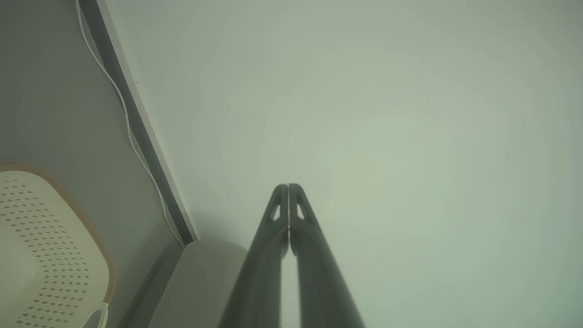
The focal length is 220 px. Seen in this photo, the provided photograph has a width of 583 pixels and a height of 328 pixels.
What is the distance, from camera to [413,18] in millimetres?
504

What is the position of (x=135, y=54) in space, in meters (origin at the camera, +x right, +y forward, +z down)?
(-0.422, 0.579, -0.316)

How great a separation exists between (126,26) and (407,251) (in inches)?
46.53

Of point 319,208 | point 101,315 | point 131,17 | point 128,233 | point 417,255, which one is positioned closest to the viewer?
point 101,315

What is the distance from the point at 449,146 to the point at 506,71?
229 millimetres

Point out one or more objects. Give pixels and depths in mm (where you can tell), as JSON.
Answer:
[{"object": "cable", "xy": [126, 114]}, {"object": "basket", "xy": [49, 236], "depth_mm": 364}]

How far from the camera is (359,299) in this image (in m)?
1.087

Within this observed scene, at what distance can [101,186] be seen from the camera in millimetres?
564

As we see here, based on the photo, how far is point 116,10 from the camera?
0.527 metres

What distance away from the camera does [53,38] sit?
44.9 cm

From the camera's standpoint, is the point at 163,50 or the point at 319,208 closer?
the point at 163,50

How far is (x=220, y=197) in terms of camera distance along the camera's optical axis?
820 millimetres

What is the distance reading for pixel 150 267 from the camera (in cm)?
73.2

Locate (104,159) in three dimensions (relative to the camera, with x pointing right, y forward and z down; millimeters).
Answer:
(-503, 576, -35)

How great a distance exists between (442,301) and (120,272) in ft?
4.390

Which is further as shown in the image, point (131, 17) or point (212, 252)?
point (212, 252)

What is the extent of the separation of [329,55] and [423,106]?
293 millimetres

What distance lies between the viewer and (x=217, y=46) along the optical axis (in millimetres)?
561
